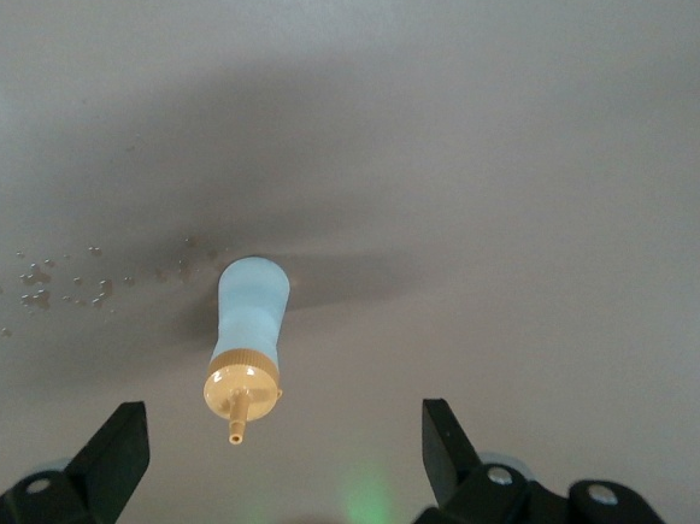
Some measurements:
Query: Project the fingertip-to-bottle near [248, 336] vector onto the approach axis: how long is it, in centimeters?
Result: 18.9
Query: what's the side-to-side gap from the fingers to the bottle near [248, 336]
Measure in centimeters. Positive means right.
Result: -4.0
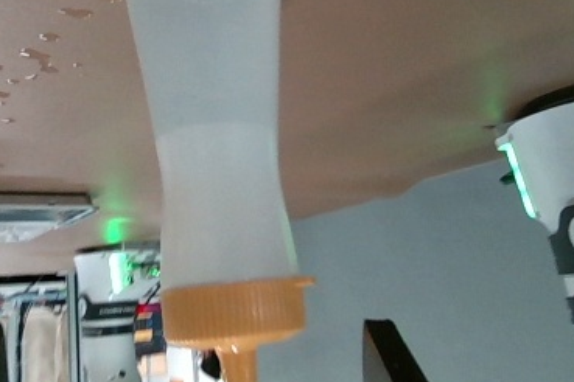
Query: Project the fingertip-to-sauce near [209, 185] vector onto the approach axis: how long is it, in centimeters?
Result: 5.7
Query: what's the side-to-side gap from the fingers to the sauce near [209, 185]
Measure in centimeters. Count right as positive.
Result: 0.5
